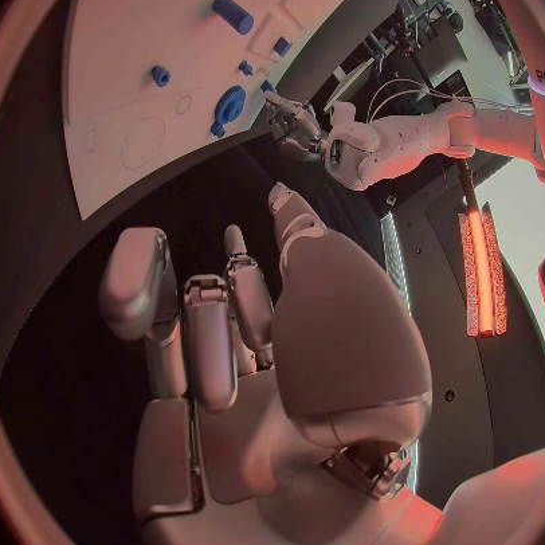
<question>Would you say the point at (161, 91) is behind the point at (431, 227), depth-wise, from the camera's view?
A. Yes B. No</question>
<answer>B</answer>
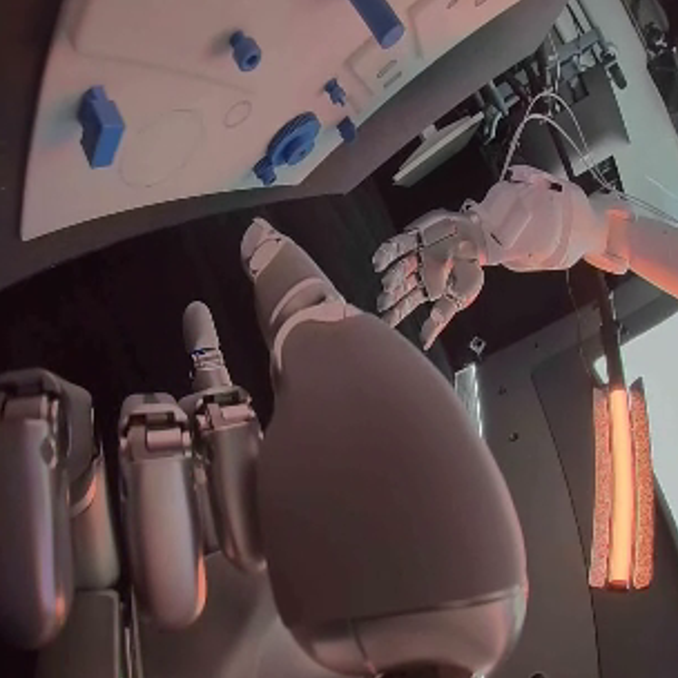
<question>Would you say the point at (444, 54) is behind the point at (487, 175), depth-wise, from the camera's view?
A. Yes B. No</question>
<answer>B</answer>
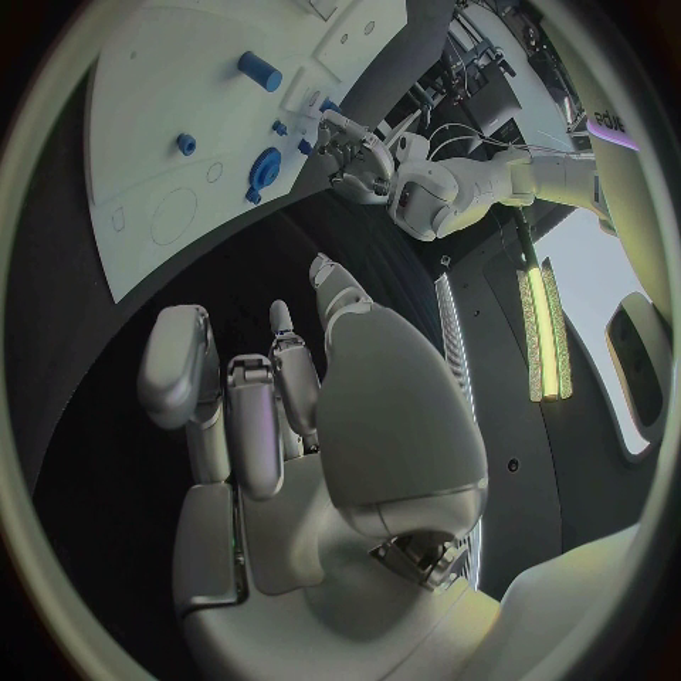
<question>Would you say the point at (440, 291) is behind the point at (422, 307), depth-wise, from the camera's view?
A. No B. Yes</question>
<answer>B</answer>
